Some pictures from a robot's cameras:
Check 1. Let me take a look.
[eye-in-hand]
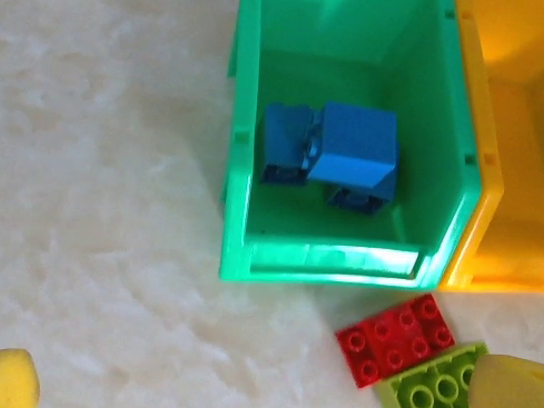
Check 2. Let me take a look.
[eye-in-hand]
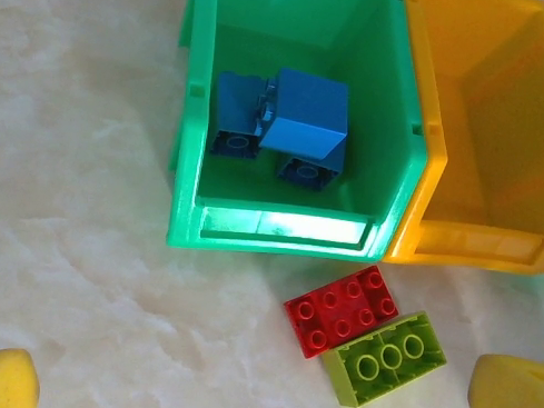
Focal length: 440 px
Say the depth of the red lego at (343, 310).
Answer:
Approximately 24.4 cm
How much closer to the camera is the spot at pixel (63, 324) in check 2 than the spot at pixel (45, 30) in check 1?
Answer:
7.5 cm
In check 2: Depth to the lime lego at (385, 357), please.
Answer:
Approximately 24.8 cm
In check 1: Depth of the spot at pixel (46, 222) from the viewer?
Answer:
Approximately 24.5 cm
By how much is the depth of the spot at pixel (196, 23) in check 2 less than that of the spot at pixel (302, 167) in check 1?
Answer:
3.7 cm
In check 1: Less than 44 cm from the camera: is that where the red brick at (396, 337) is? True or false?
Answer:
True
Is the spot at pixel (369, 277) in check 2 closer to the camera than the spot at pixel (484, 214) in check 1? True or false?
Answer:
False
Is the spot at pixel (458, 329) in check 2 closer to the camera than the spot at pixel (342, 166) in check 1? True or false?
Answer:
False
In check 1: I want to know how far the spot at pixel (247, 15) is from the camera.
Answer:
Approximately 22.3 cm
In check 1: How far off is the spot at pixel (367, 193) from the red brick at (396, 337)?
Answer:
Approximately 8.1 cm
